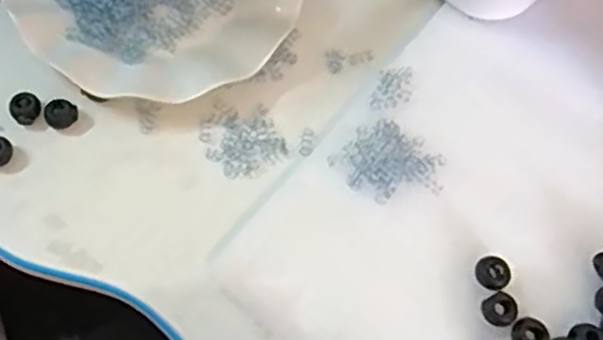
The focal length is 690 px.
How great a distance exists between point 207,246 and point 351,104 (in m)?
0.126

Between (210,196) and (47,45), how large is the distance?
0.137m

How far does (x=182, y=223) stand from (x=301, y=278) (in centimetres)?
7.3

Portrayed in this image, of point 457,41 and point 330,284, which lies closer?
point 330,284

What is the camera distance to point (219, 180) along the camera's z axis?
402mm

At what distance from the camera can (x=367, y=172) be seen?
1.323 ft

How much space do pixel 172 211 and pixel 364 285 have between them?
0.373 ft

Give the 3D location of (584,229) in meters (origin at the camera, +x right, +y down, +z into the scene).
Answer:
(0.158, 0.033, 0.410)

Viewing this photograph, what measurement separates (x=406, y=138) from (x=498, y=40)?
0.101 metres

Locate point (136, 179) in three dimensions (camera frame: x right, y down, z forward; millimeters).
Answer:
(-96, 6, 394)

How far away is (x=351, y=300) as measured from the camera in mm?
380

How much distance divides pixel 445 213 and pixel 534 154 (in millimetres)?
73

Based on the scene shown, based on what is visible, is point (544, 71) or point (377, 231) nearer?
point (377, 231)

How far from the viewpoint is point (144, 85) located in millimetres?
406

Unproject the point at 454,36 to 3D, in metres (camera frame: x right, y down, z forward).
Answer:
(0.099, -0.088, 0.456)

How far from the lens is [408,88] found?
17.01 inches

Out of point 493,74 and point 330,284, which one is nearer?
point 330,284

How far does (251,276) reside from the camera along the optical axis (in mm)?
382

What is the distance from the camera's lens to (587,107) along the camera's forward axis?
0.442 m

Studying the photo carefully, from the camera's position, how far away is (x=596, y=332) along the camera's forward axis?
377 millimetres

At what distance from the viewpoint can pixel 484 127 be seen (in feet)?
1.409
